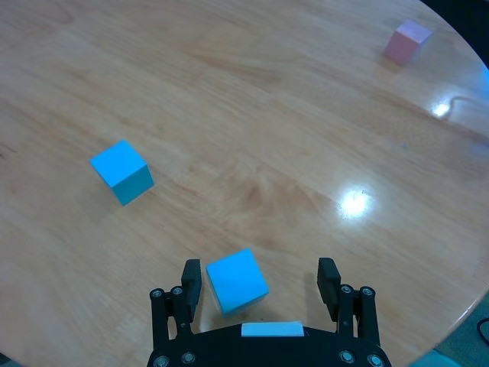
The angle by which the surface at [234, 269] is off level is 1 deg.
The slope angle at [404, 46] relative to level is 88 deg.
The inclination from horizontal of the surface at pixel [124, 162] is 1 deg.
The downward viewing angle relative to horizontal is 60 deg.
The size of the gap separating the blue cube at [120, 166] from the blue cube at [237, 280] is 8.4 cm.
